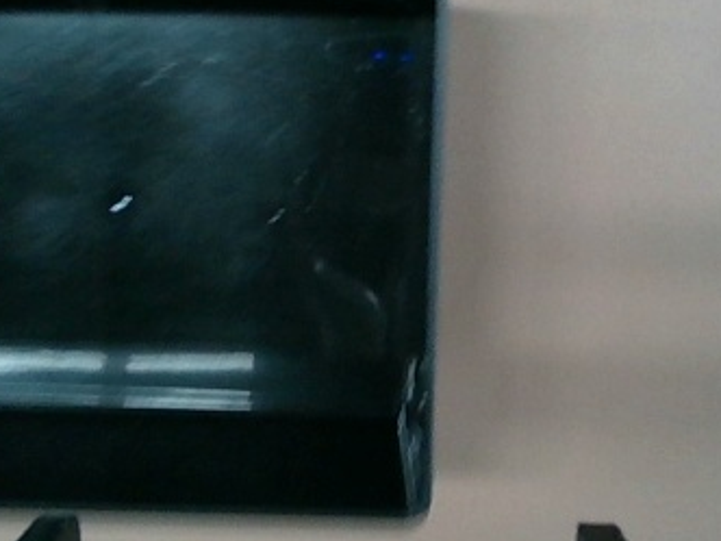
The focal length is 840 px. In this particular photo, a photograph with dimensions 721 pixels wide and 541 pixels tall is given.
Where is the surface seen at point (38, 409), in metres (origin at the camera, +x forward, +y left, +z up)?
(0.461, 0.173, -0.074)

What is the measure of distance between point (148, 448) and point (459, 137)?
221mm

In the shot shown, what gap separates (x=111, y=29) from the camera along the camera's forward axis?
41.5 cm

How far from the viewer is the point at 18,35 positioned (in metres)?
0.418

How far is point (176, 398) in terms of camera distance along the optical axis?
0.462 m

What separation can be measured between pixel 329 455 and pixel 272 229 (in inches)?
4.65

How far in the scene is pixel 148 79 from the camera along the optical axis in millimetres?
420

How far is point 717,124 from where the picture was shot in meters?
0.416

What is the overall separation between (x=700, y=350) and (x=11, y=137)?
1.237ft

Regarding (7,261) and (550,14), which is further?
(7,261)

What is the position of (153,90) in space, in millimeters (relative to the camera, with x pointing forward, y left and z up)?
(422, 104, 91)

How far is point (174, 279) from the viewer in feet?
1.464

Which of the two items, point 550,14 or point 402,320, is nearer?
point 550,14

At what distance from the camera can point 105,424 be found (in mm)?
448

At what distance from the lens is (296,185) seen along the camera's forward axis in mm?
431

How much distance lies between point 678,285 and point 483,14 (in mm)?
175

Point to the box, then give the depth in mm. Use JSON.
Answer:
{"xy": [127, 246], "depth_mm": 443}
